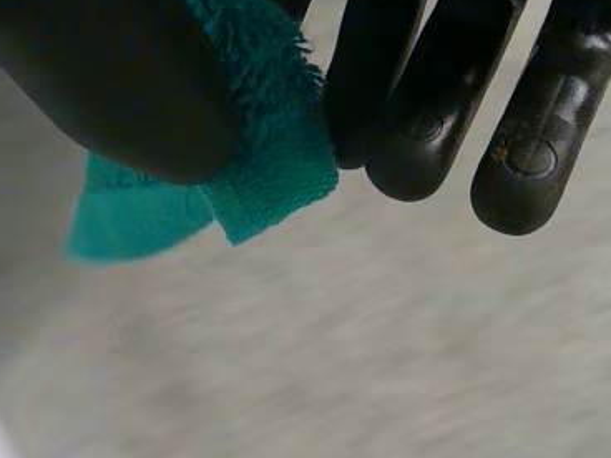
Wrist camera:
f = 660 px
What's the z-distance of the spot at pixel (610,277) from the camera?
0.561m from the camera.
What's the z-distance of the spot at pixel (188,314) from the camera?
0.582m from the camera.
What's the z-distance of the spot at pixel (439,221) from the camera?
0.569m from the camera.
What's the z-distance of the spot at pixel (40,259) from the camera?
0.588m from the camera.
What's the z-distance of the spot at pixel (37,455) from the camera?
0.591m from the camera.
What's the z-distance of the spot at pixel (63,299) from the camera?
0.588m from the camera.
